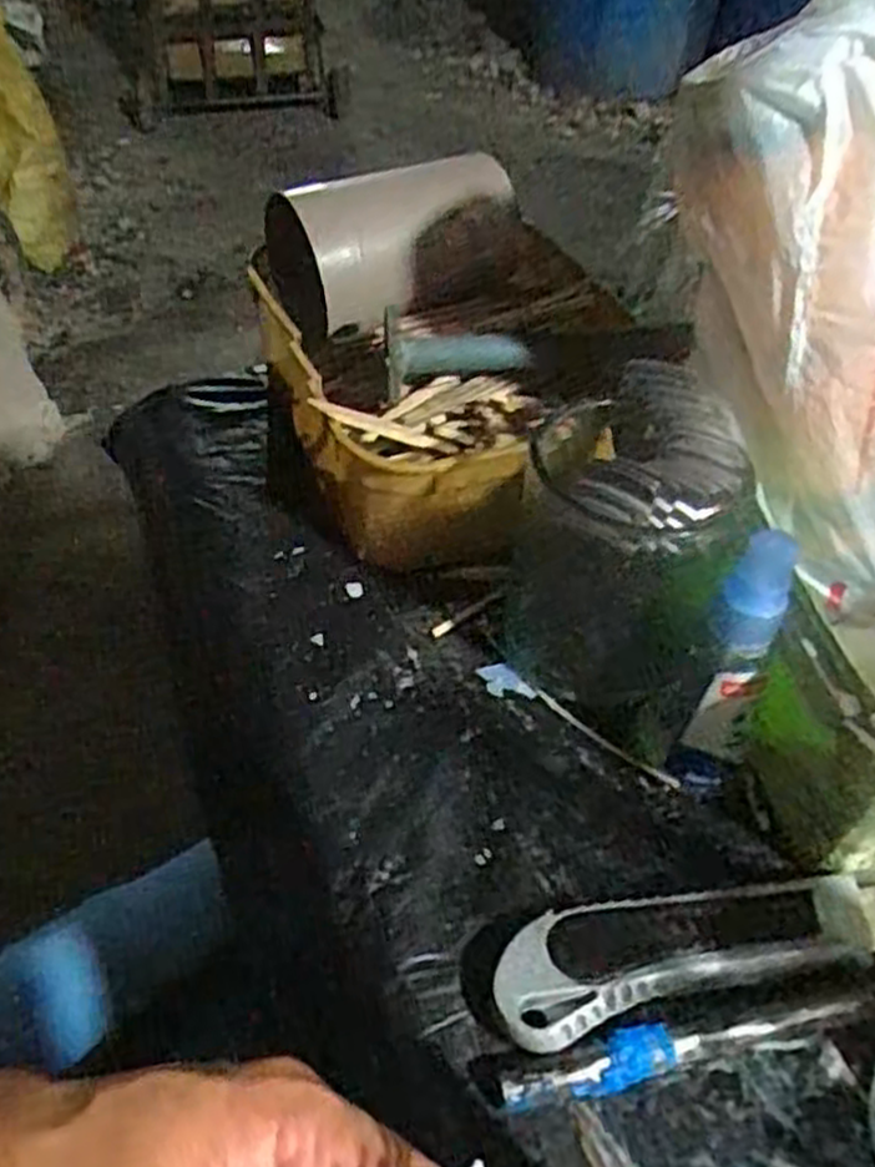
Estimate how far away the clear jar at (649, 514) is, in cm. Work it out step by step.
Endpoints: (631, 362), (631, 704)
True span ≈ 12.6 cm
Span in pixels = 704 − 362 = 342 px
Focal length ≈ 950 px
Distance = focal length × true span ÷ span in pixels = 950 × 12.6 ÷ 342 = 35.0 cm
